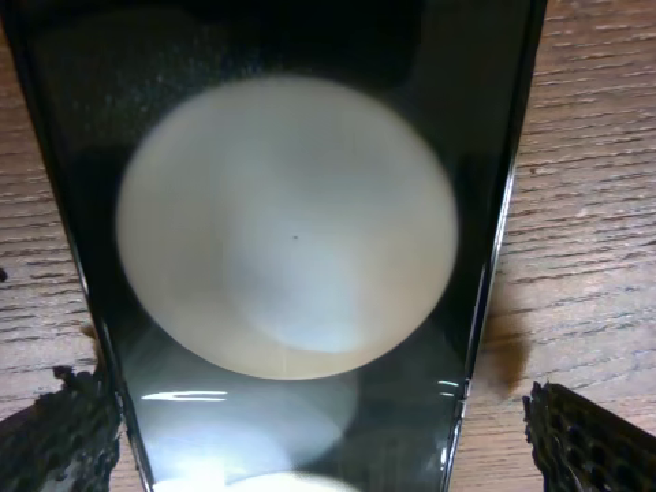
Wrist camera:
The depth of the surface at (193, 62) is 6.7 cm.
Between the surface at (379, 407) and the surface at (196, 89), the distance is 7.5 cm.
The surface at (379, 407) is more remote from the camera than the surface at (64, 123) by 2.8 cm.
